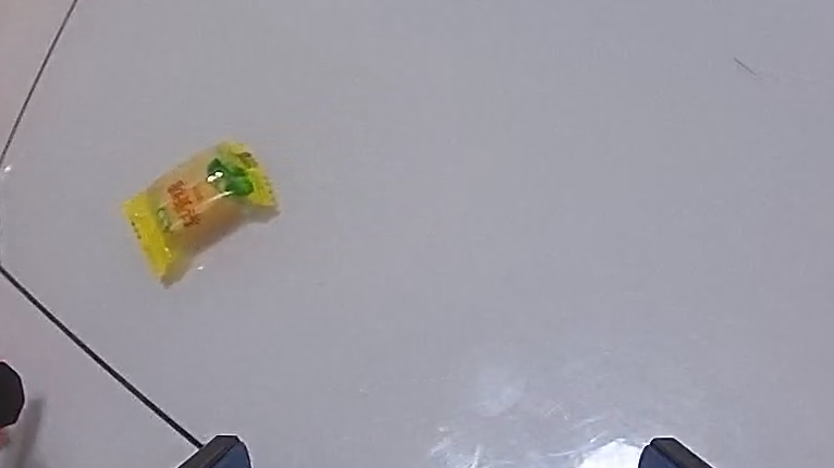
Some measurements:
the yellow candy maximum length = 5 centimeters
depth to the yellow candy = 24 centimeters
